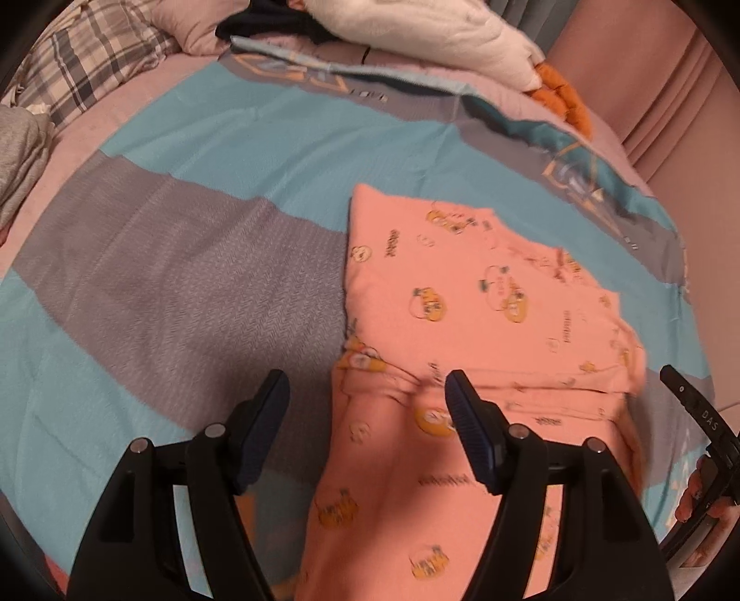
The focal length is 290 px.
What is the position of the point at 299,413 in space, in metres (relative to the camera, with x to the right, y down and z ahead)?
(-0.039, 0.060, 0.142)

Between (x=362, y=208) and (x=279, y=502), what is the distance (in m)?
0.195

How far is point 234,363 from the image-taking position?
14.4 centimetres

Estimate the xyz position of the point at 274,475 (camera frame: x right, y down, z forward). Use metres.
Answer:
(-0.050, 0.090, 0.121)

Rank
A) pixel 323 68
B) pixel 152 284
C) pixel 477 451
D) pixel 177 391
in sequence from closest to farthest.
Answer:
pixel 477 451 < pixel 177 391 < pixel 152 284 < pixel 323 68

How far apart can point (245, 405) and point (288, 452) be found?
63 millimetres

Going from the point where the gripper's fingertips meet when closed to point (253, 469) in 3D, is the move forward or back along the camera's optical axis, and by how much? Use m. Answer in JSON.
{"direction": "back", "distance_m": 0.062}

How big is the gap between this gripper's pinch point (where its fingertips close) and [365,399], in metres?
0.027

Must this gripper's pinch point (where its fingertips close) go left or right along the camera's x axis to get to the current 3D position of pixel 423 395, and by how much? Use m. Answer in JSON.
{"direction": "right", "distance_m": 0.031}

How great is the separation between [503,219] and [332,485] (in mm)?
287

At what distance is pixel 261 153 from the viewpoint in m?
0.230

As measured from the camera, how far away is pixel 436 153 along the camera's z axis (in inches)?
11.59

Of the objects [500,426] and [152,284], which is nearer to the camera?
[500,426]

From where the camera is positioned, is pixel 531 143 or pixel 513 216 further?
pixel 531 143

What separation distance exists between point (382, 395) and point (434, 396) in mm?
33

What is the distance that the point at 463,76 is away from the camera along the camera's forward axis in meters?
0.379

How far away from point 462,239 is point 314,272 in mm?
129

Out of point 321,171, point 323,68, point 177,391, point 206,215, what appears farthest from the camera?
point 323,68

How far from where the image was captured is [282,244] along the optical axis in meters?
0.189

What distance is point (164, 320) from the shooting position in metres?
0.141

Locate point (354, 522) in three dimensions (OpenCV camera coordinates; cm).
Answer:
(-0.9, 11.4, 11.5)

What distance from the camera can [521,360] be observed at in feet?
0.606

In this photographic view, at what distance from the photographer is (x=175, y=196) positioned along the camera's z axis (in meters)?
0.185

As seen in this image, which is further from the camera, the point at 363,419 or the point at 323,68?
the point at 323,68

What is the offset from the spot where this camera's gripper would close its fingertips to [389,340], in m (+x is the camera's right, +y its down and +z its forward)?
(0.010, -0.015, 0.018)

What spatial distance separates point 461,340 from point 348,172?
0.176 meters

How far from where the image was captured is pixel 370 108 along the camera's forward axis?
32.8cm
